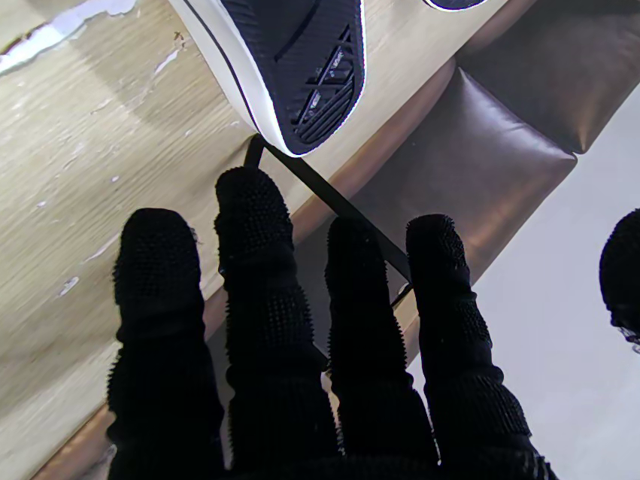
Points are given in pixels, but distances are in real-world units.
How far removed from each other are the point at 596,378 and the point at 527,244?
0.171 m

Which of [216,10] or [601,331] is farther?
[601,331]

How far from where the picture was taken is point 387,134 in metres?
0.511

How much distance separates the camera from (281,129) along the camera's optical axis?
180 mm

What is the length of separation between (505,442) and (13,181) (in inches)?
7.78

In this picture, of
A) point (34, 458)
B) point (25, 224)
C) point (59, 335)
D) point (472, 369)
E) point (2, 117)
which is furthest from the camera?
point (34, 458)

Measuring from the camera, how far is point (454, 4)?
23.0 cm

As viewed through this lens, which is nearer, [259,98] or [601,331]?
[259,98]

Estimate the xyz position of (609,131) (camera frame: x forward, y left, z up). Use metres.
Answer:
(0.491, -0.373, 0.140)

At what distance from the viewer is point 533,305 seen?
470mm

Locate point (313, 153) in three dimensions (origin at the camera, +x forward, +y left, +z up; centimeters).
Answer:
(40.2, 0.4, 8.4)

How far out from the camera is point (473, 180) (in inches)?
19.73

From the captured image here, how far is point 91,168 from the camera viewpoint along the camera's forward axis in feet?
0.663

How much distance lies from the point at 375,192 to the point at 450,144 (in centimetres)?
11.7

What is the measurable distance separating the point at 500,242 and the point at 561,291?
93mm

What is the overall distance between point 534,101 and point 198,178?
1.468 feet

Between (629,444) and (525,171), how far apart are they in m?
0.336

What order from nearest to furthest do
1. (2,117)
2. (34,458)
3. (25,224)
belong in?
(2,117), (25,224), (34,458)

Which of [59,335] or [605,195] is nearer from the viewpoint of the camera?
[59,335]

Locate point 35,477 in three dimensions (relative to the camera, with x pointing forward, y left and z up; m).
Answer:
(0.466, 0.298, -0.250)

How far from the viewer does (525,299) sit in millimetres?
472

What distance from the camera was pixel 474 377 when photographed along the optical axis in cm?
10.5

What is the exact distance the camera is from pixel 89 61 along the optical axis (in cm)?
16.1
